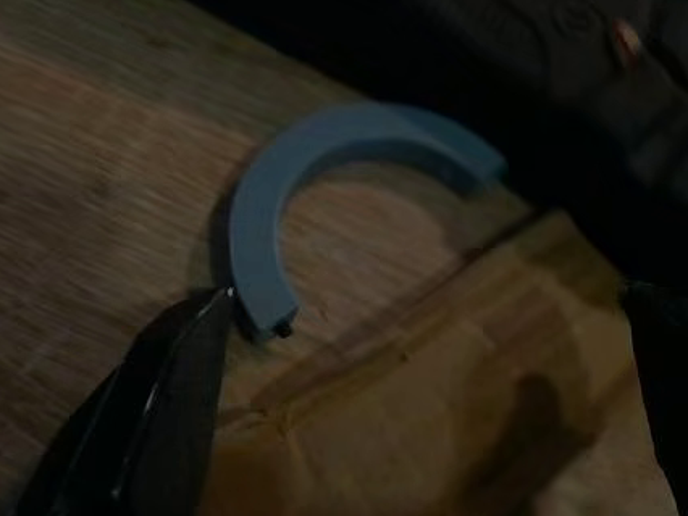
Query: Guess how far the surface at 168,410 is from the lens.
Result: 8.0 centimeters
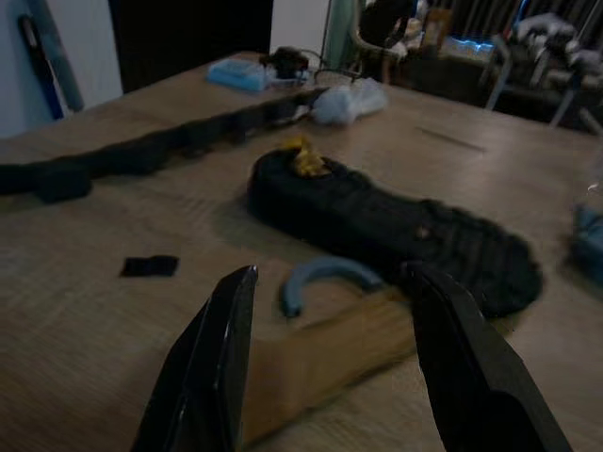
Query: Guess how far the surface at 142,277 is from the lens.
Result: 21.3 centimeters
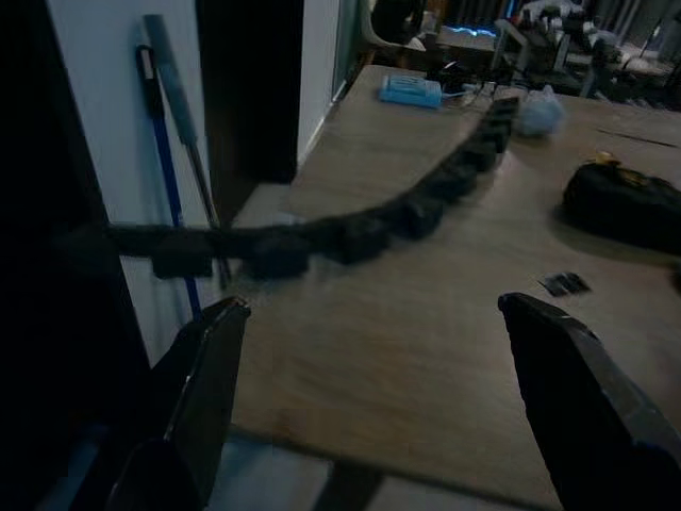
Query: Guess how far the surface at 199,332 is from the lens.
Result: 8.1 centimeters
